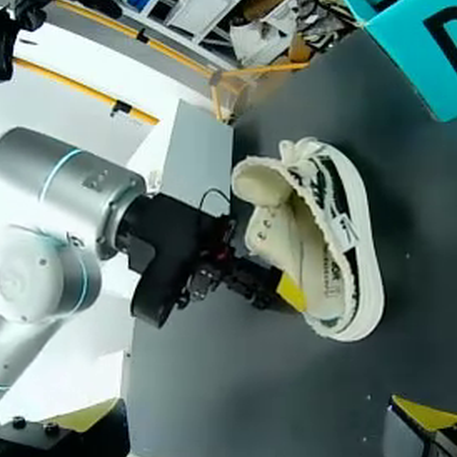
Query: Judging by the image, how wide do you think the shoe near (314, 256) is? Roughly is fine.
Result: Something like 12 centimeters.
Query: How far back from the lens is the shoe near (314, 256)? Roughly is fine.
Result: 36 centimeters, roughly.
